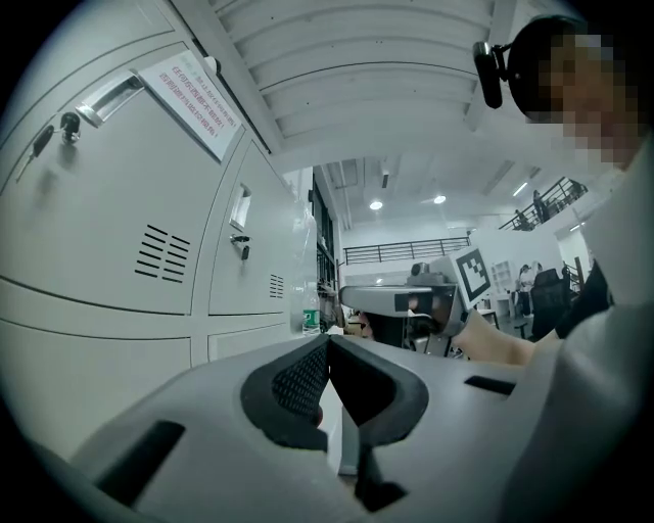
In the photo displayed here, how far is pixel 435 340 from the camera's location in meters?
0.145

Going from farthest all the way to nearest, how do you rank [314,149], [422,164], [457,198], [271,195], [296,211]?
[457,198] → [422,164] → [314,149] → [296,211] → [271,195]

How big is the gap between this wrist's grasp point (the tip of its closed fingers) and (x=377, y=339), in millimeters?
122

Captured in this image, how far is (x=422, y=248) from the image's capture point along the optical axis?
5757mm

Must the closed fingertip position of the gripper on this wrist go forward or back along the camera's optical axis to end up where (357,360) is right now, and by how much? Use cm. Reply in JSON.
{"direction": "back", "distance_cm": 3.5}

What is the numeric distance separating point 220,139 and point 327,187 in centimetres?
438.2

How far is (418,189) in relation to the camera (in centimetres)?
442.6

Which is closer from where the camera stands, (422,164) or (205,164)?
(205,164)

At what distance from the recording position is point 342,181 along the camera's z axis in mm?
4329

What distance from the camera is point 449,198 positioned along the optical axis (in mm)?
4543

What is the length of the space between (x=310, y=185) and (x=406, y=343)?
2610 mm

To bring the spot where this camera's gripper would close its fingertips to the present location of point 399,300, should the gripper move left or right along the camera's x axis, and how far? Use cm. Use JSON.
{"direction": "right", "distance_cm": 6.8}

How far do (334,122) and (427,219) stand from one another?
611.6cm

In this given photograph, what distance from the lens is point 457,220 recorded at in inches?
209.59

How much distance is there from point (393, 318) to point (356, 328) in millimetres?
4487

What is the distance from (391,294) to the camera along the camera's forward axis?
15.5cm

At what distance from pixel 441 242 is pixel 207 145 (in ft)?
24.377

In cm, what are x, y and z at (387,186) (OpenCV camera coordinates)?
(194.2, -236.0, 449.4)

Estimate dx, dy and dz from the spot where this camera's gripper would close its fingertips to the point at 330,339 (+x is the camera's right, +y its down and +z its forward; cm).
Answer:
(-0.6, 0.2, -1.1)

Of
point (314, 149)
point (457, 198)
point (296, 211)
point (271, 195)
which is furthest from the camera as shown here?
point (457, 198)

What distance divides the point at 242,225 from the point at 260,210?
83 mm

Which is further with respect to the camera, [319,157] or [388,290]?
[319,157]

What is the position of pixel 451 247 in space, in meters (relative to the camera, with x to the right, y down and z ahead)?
(5.275, -0.520, 5.541)

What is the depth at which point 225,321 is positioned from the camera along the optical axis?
8.92 inches

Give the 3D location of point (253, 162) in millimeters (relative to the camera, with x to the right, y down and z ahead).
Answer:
(-186, -247, 334)

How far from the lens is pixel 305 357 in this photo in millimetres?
75

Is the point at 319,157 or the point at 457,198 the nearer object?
the point at 319,157
